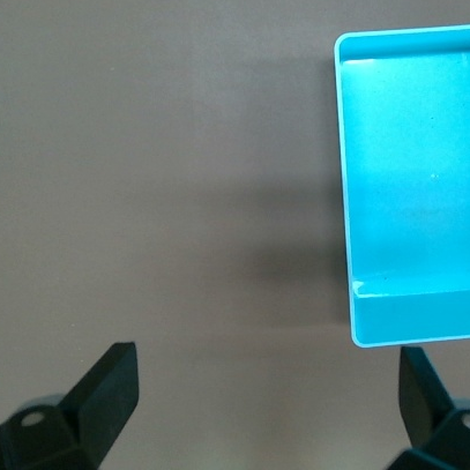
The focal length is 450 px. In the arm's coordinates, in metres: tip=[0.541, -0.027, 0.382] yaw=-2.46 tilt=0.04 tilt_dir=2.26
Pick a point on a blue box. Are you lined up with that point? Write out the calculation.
Blue box: at (464, 117)
Going straight down, the gripper lands at: (289, 193)
Offset right in the picture ~ 0.210 m
Offset up in the picture ~ 0.090 m
Picture right, in the arm's axes = (cos(yaw), sin(yaw)) = (cos(-2.46), sin(-2.46)) = (-0.777, -0.630)
Picture up, in the arm's axes = (-sin(yaw), cos(yaw)) = (0.630, -0.777)
Move = offset right * picture right + offset up * picture up = 0.210 * (-0.777, -0.630) + 0.090 * (0.630, -0.777) = (-0.106, -0.202) m
New position = tip + move = (0.541, -0.027) + (-0.106, -0.202) = (0.435, -0.229) m
Distance to move = sqrt((-0.106)**2 + (-0.202)**2) = 0.228 m
Lined up (within 0.02 m)? 0.228 >= 0.02, so no
